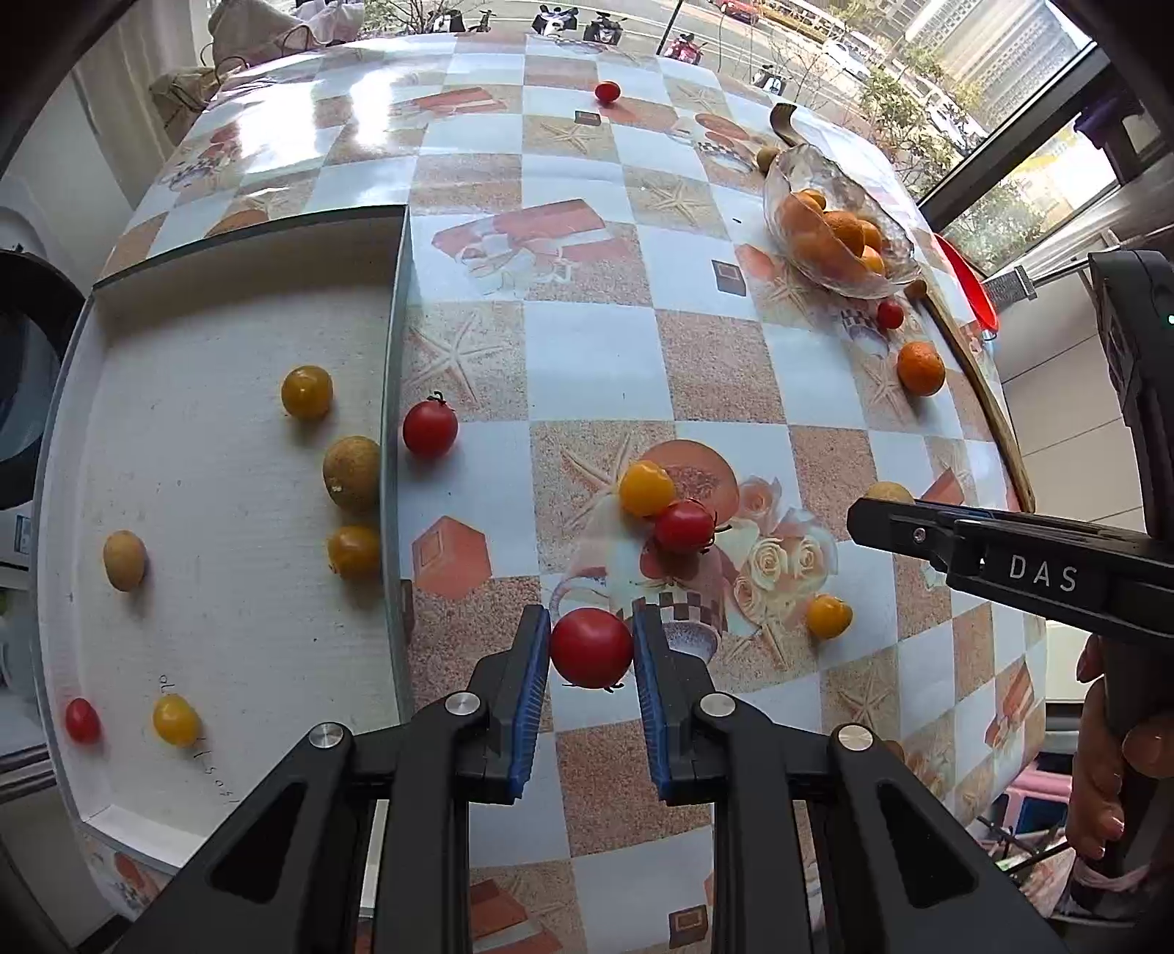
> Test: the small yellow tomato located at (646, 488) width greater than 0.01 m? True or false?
True.
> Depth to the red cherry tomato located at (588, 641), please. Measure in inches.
4.4 in.
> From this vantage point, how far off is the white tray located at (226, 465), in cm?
14.8 cm.
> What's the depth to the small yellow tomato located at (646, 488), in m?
0.176 m.
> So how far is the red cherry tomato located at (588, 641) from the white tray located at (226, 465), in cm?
16.8 cm.
